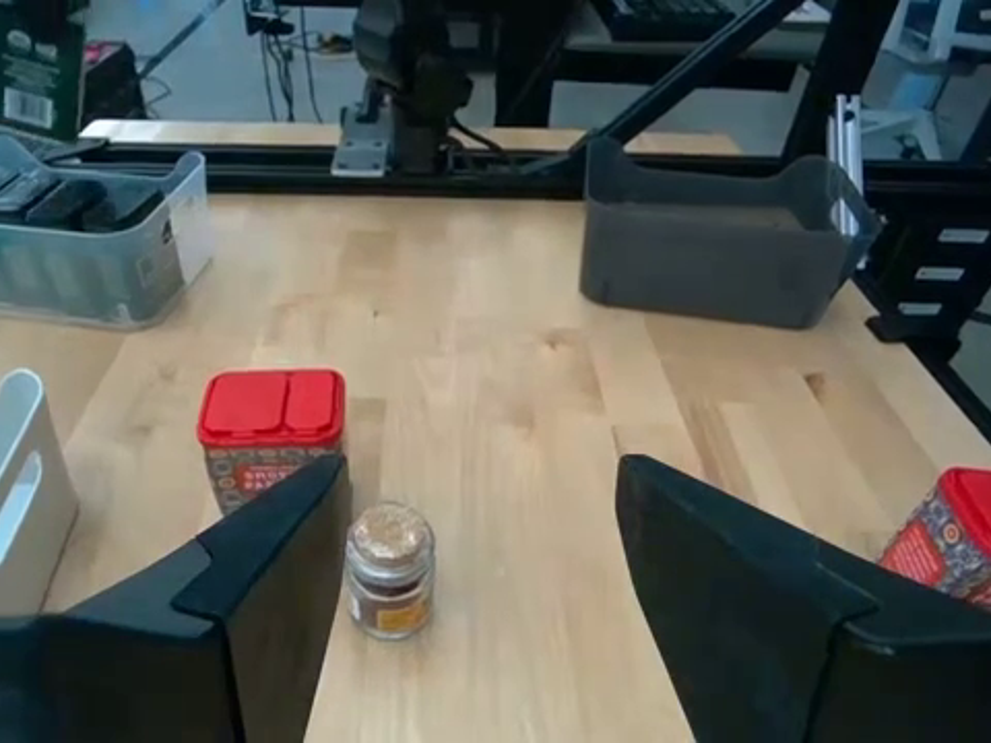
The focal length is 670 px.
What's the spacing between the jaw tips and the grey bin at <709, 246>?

The gap is 41.6 cm.

